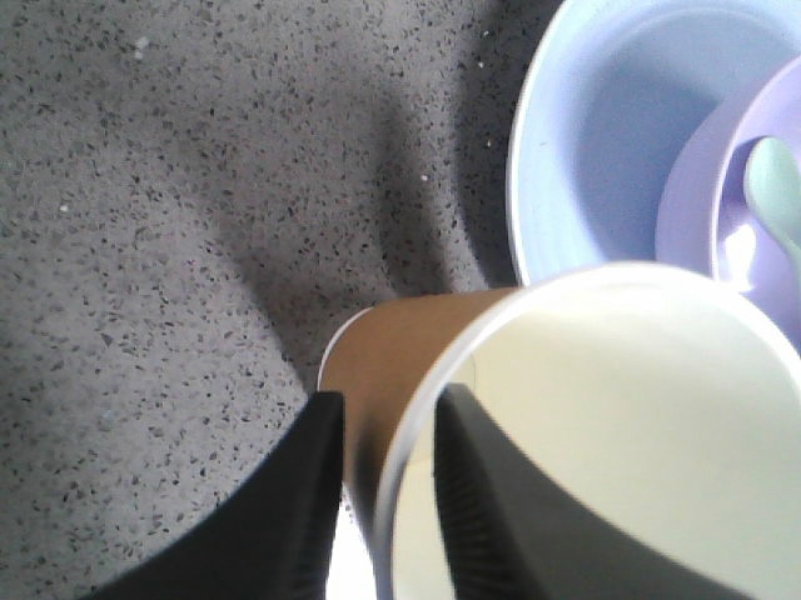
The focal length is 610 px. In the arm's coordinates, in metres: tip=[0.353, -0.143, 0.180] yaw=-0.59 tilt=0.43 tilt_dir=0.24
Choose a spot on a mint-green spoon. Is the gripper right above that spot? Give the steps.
Mint-green spoon: at (771, 184)
Spot straight below the gripper: (360, 392)
Error right in the picture ~ 0.177 m
Error up in the picture ~ 0.057 m
Picture right, in the arm's axes = (cos(yaw), sin(yaw)) = (cos(-0.59), sin(-0.59)) = (0.831, -0.556)
Picture up, in the arm's axes = (-sin(yaw), cos(yaw)) = (0.556, 0.831)
Move = error right * picture right + error up * picture up = 0.177 * (0.831, -0.556) + 0.057 * (0.556, 0.831) = (0.179, -0.051) m
Goal = tip + move = (0.353, -0.143) + (0.179, -0.051) = (0.532, -0.194) m
Distance to move = sqrt(0.179**2 + (-0.051)**2) = 0.186 m
Lined up (within 0.02 m)? 0.186 >= 0.02, so no
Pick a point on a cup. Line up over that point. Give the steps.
Cup: at (638, 380)
Spot straight below the gripper: (360, 392)
Error right in the picture ~ 0.057 m
Error up in the picture ~ 0.005 m
Picture right, in the arm's axes = (cos(yaw), sin(yaw)) = (cos(-0.59), sin(-0.59)) = (0.831, -0.556)
Picture up, in the arm's axes = (-sin(yaw), cos(yaw)) = (0.556, 0.831)
Move = error right * picture right + error up * picture up = 0.057 * (0.831, -0.556) + 0.005 * (0.556, 0.831) = (0.050, -0.028) m
Goal = tip + move = (0.353, -0.143) + (0.050, -0.028) = (0.403, -0.171) m
Distance to move = sqrt(0.050**2 + (-0.028)**2) = 0.057 m
Already lined up (within 0.02 m)? 0.057 >= 0.02, so no
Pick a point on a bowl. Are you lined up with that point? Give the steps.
Bowl: at (710, 234)
Spot straight below the gripper: (360, 392)
Error right in the picture ~ 0.116 m
Error up in the picture ~ 0.037 m
Picture right, in the arm's axes = (cos(yaw), sin(yaw)) = (cos(-0.59), sin(-0.59)) = (0.831, -0.556)
Picture up, in the arm's axes = (-sin(yaw), cos(yaw)) = (0.556, 0.831)
Move = error right * picture right + error up * picture up = 0.116 * (0.831, -0.556) + 0.037 * (0.556, 0.831) = (0.117, -0.034) m
Goal = tip + move = (0.353, -0.143) + (0.117, -0.034) = (0.470, -0.177) m
Distance to move = sqrt(0.117**2 + (-0.034)**2) = 0.122 m
Lined up (within 0.02 m)? 0.122 >= 0.02, so no
